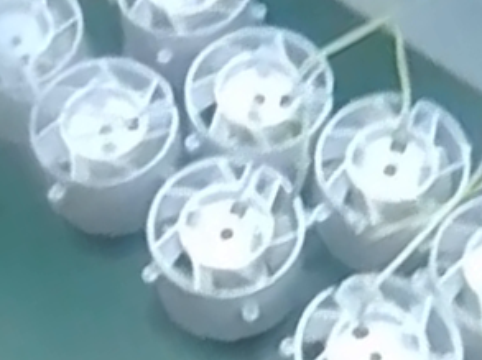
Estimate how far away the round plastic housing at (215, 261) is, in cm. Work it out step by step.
Opposite edges: (224, 155), (224, 344)
Real size ≈ 6.2 cm
Size in the image = 344 - 155 = 189 px
Focal length ≈ 1130 px
Depth = focal length × real size / size in the image = 1130 × 6.2 / 189 = 37.1 cm
